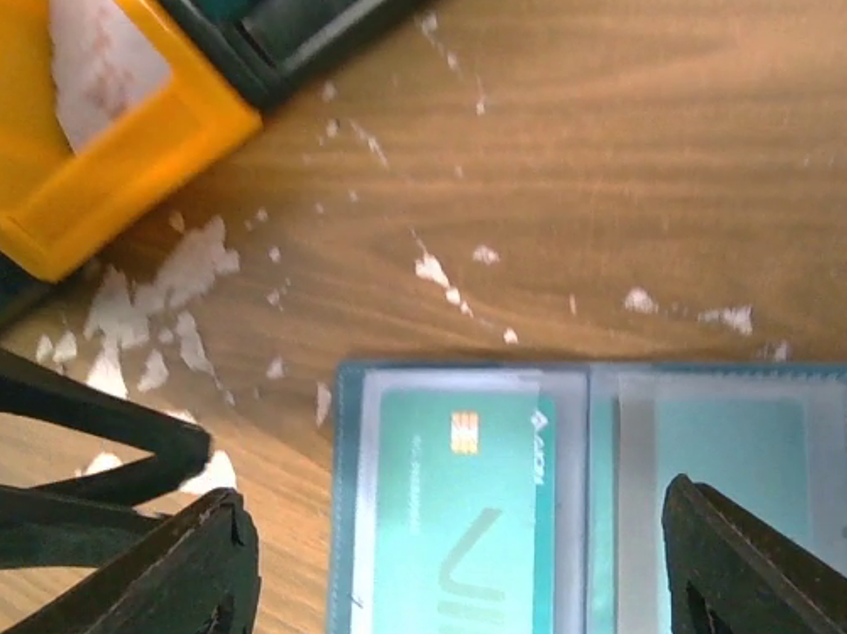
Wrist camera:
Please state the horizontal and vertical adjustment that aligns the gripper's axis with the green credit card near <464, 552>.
0.1 cm right, then 6.8 cm down
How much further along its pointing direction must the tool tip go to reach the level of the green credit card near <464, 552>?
5.7 cm
